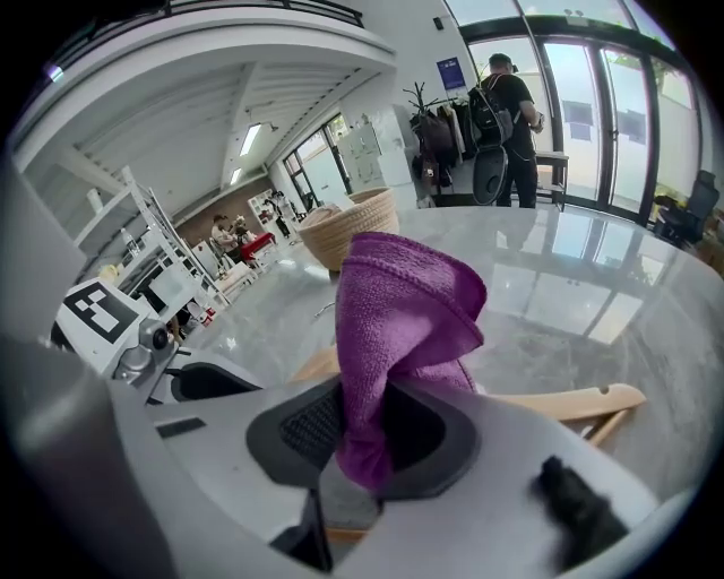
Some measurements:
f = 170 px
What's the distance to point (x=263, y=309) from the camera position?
about 30.1 cm

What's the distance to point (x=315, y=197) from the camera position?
about 491.3 cm

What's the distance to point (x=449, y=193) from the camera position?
about 206.7 cm

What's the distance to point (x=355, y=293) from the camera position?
about 8.8 cm

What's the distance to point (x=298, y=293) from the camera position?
about 29.8 cm

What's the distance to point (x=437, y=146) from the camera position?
about 155.2 cm

